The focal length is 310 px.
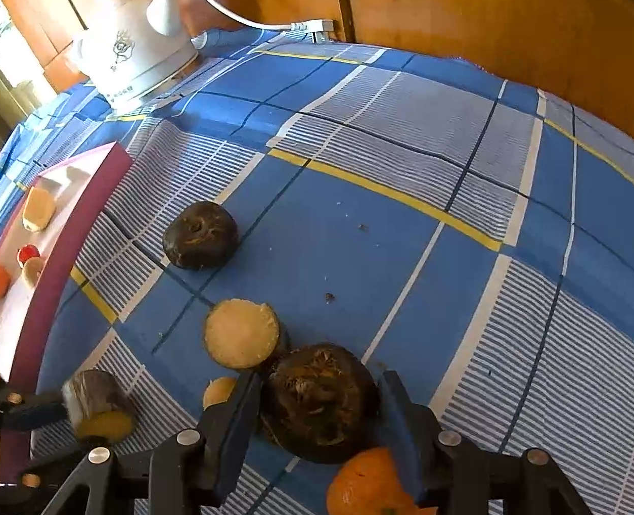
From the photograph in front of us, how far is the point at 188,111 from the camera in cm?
26.5

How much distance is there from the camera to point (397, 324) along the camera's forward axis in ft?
0.46

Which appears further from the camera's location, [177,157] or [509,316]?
[177,157]

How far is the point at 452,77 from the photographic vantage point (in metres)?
0.24

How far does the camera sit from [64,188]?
10.55 inches

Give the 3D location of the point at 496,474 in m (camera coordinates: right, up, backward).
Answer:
(0.047, -0.054, -0.056)

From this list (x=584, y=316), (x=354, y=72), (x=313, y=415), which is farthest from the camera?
(x=354, y=72)

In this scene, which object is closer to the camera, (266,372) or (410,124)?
(266,372)

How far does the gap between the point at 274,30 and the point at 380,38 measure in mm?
166

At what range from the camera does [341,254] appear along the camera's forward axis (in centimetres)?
16.3

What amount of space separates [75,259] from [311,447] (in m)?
0.21

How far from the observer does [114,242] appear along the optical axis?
186 millimetres

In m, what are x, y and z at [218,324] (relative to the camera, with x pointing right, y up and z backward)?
(-0.043, -0.028, -0.126)

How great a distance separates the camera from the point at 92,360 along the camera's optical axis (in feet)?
0.49

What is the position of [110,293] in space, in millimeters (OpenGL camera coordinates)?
(-136, -20, -172)

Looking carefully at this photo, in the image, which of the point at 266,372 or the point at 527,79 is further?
the point at 527,79

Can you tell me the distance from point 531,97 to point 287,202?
0.25 m

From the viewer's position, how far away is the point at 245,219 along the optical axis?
0.19 metres

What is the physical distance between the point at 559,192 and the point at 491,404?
5.86 inches

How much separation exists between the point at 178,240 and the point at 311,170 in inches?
3.72

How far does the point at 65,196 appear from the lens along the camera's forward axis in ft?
0.84

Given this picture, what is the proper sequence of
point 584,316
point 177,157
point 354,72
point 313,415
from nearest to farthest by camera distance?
point 313,415
point 584,316
point 177,157
point 354,72

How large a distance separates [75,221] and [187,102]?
0.17 m
